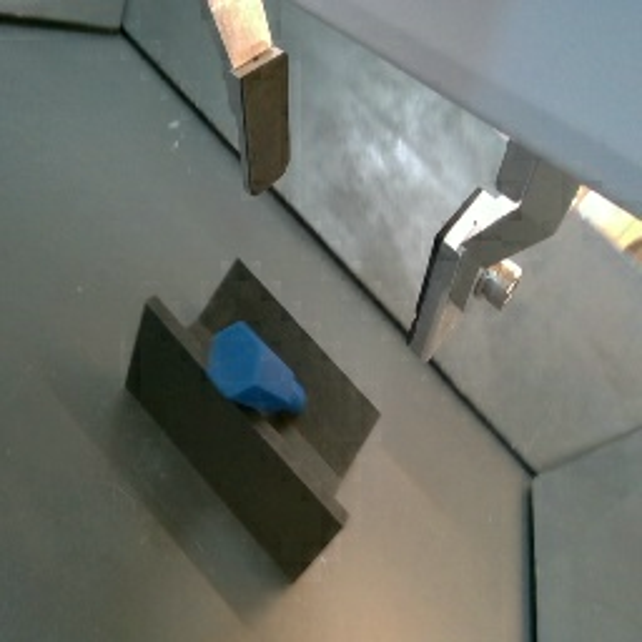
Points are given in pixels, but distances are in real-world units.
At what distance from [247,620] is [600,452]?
34.9 cm

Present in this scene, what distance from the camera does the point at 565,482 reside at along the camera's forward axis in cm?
34.2

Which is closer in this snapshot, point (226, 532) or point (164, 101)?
point (226, 532)

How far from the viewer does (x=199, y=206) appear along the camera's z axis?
33.2 cm

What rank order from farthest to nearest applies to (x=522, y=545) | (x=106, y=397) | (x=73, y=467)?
(x=522, y=545)
(x=106, y=397)
(x=73, y=467)

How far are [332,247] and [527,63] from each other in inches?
13.07

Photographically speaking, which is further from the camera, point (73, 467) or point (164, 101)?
point (164, 101)

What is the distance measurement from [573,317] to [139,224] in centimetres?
40.3

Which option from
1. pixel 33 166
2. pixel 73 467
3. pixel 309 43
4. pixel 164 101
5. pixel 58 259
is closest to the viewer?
pixel 73 467

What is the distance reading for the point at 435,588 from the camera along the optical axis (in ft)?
0.795

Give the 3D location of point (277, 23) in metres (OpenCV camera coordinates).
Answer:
(-0.040, -0.248, 0.429)

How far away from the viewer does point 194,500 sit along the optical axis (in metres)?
0.196

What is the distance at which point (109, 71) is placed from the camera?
0.376 metres

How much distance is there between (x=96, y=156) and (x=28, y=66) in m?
0.090

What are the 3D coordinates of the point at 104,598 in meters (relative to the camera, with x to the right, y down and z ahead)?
(-0.084, 0.083, 0.156)

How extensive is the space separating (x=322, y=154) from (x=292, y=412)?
24.1 centimetres

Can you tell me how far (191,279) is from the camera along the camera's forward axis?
281mm

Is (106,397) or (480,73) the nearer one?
(480,73)

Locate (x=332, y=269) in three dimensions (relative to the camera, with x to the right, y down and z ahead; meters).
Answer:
(0.019, -0.040, 0.388)

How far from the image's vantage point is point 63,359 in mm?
200

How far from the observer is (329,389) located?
0.809ft

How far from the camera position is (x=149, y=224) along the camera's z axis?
0.288 m

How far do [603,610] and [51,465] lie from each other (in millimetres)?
333
